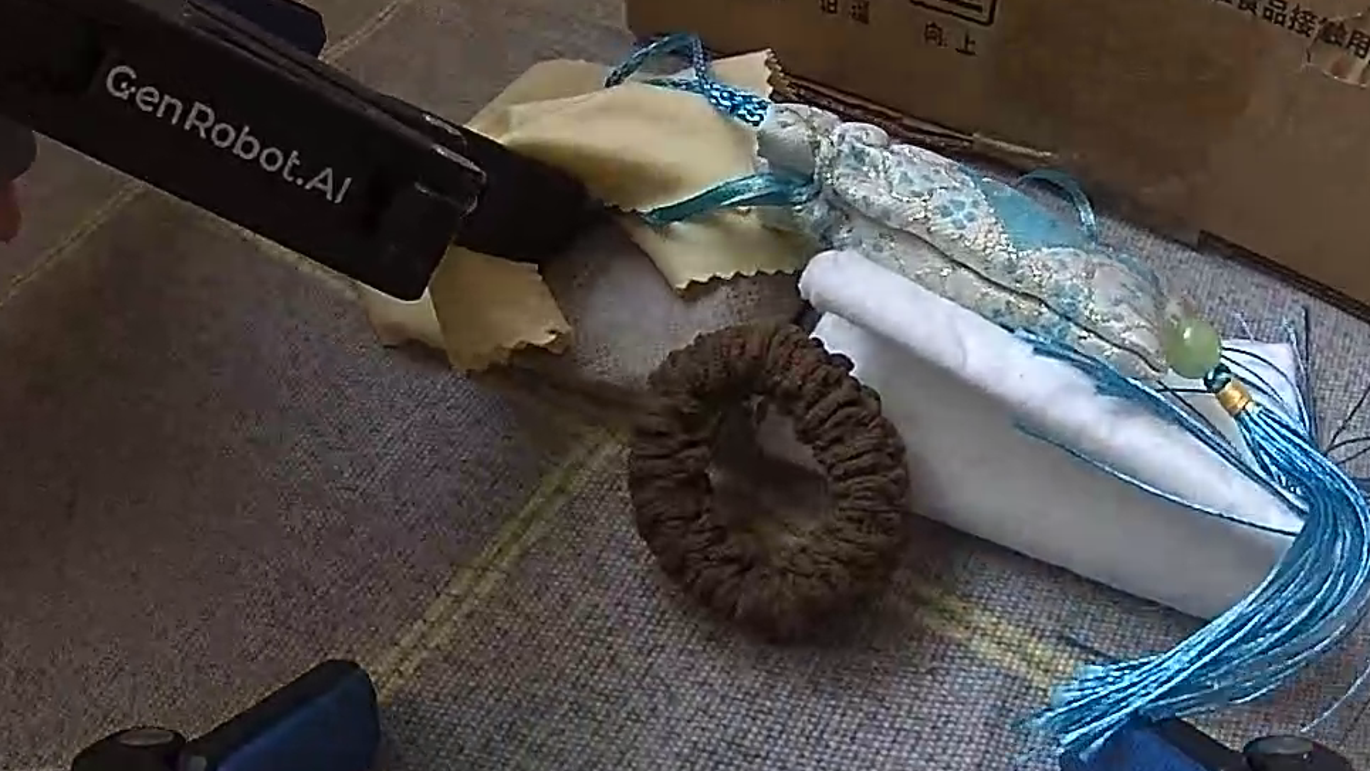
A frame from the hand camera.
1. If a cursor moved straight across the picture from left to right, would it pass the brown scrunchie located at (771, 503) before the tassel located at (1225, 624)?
yes
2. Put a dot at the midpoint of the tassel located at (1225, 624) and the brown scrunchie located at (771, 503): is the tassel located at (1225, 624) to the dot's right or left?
right
